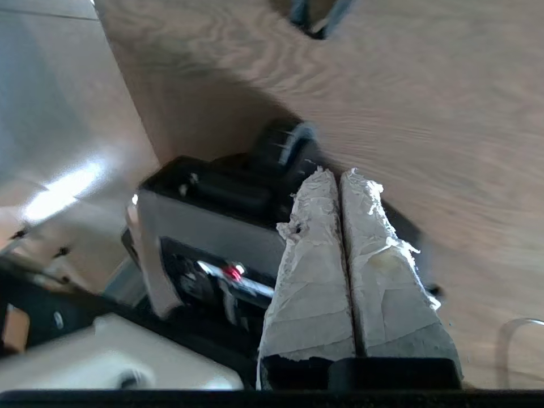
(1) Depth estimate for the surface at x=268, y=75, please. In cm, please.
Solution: Roughly 58.4 cm
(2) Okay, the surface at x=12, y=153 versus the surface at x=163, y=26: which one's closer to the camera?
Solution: The surface at x=163, y=26
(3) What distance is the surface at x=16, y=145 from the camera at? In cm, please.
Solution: Roughly 122.4 cm
